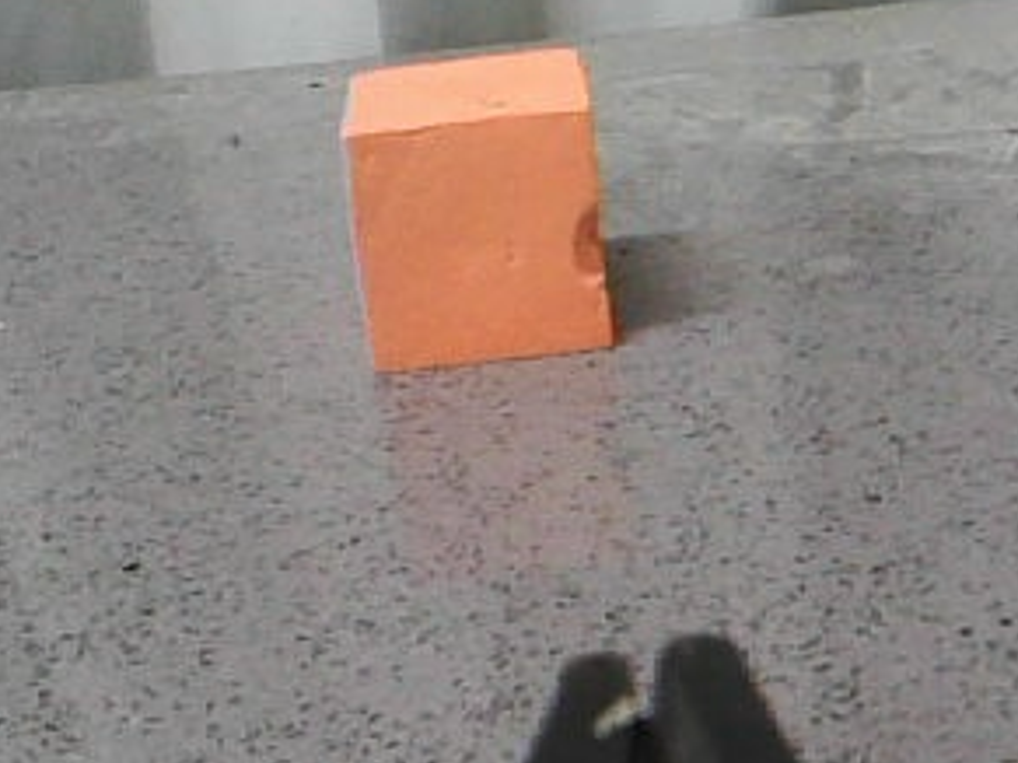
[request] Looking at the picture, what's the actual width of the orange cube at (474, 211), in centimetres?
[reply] 5.7 centimetres.
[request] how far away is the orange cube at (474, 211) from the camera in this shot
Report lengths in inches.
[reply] 15.5 inches.
